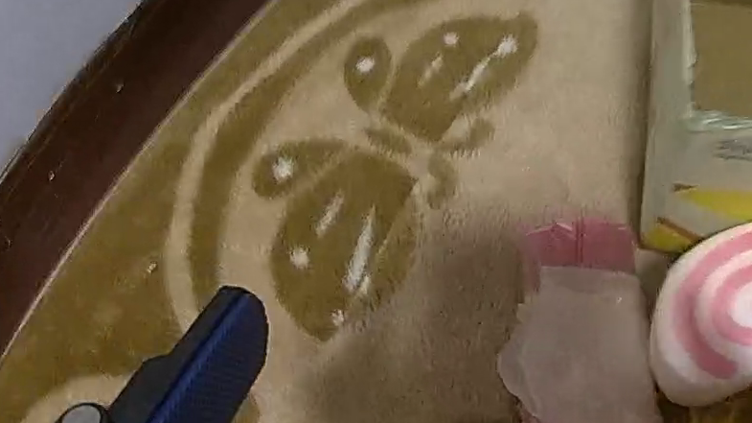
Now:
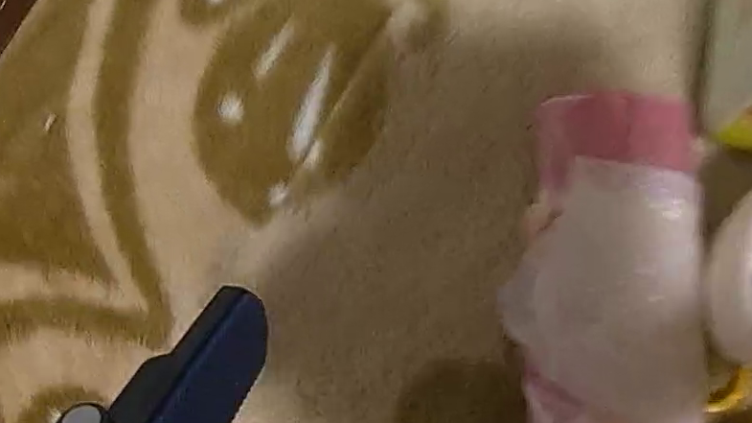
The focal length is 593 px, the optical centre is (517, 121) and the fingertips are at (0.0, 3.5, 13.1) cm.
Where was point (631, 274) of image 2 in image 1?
[592, 341]
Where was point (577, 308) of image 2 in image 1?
[553, 367]
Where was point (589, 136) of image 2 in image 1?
[552, 252]
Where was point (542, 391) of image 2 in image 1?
out of view
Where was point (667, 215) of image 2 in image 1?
[614, 299]
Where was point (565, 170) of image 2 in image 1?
[538, 276]
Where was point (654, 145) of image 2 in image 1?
[601, 253]
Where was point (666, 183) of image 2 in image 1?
[611, 279]
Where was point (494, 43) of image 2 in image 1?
[489, 198]
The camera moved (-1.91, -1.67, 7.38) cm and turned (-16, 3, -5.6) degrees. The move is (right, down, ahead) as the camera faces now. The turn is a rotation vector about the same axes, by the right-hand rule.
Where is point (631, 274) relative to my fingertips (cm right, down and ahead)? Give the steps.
Match in image 1: (592, 341)
Lens distortion: too large to triangulate
Estimated depth ≈ 13.9 cm
Right of the camera ≈ 2.8 cm
Down from the camera ≈ 3.7 cm
From the fingertips = (right, down, depth) − fingertips = (2.8, 3.7, 13.9) − (0.0, 3.5, 13.1) = (2.8, 0.2, 0.8) cm
Is that point where the fingertips would close? maybe
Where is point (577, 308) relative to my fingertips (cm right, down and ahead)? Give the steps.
Match in image 1: (553, 367)
Lens distortion: too large to triangulate
Estimated depth ≈ 13.8 cm
Right of the camera = (x − centre x) × depth / focal length = (577 − 517) × 13.8 / 593 = 1.4 cm
Down from the camera = (y − centre y) × depth / focal length = (308 − 121) × 13.8 / 593 = 4.4 cm
From the fingertips = (right, down, depth) − fingertips = (1.4, 4.4, 13.8) − (0.0, 3.5, 13.1) = (1.4, 0.9, 0.7) cm
Is that point where the fingertips would close? maybe
